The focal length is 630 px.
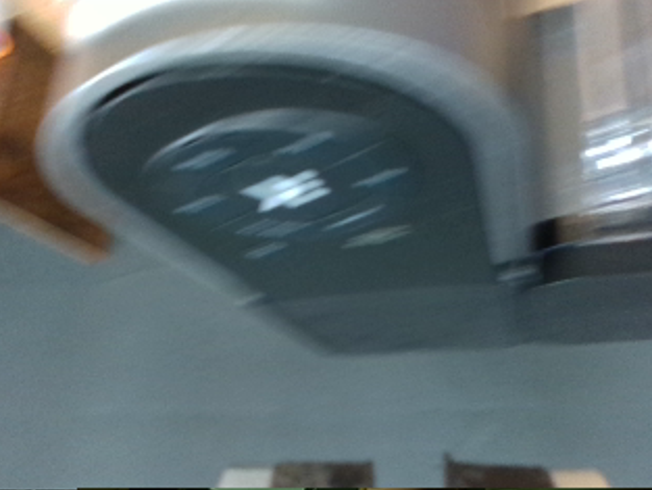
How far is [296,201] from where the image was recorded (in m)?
0.180

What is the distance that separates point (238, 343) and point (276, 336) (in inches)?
1.30

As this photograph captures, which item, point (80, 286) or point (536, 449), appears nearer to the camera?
point (536, 449)

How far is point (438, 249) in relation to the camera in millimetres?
217

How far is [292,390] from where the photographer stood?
1.657ft

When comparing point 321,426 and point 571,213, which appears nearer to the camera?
point 571,213

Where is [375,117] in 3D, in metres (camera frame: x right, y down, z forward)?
(0.011, -0.028, 0.141)

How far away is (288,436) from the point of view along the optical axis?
493 mm

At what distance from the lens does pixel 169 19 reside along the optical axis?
0.405 ft

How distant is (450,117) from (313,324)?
0.192 metres

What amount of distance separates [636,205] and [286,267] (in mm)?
139

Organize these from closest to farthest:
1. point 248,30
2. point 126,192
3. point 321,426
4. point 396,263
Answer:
point 248,30
point 126,192
point 396,263
point 321,426

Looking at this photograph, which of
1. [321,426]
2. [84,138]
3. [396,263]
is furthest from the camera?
[321,426]

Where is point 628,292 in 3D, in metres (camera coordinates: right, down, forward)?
(0.125, 0.020, 0.264)

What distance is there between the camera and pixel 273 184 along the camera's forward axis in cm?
17.1

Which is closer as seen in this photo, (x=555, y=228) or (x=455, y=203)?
(x=455, y=203)

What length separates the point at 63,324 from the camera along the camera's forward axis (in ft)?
2.003

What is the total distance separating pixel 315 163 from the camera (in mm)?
160

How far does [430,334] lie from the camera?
0.335 metres

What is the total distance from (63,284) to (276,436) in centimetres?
27.7

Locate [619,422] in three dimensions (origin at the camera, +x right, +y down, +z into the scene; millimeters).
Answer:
(193, 116, 418)

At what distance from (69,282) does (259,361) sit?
22.9 centimetres

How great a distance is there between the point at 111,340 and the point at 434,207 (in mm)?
467
